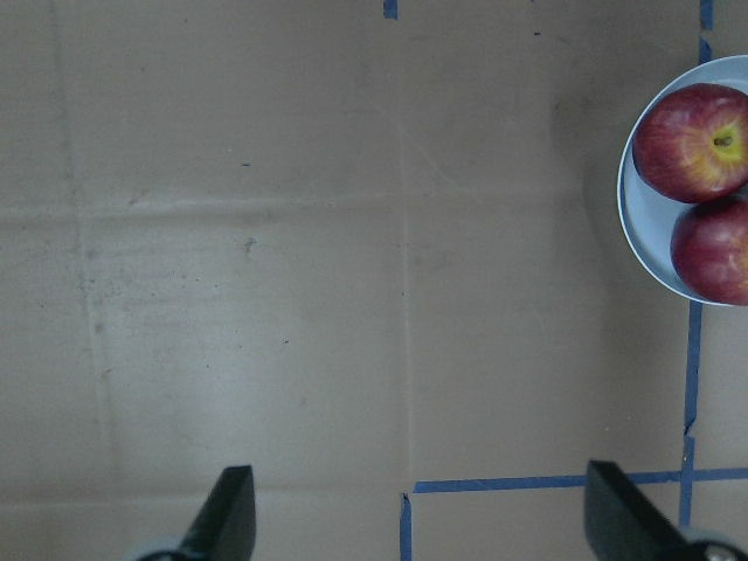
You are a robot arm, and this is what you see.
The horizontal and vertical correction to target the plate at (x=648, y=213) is 0.193 meters right and 0.086 meters up.
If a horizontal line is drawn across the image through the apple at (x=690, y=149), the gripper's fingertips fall below it.
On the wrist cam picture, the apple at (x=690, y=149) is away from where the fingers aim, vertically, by 0.125 meters up.
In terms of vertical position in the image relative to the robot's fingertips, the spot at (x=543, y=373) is further up.
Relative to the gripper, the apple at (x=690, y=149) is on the right.
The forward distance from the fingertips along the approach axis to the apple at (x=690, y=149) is 0.198 meters.
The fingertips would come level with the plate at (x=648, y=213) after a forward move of 0.258 meters.
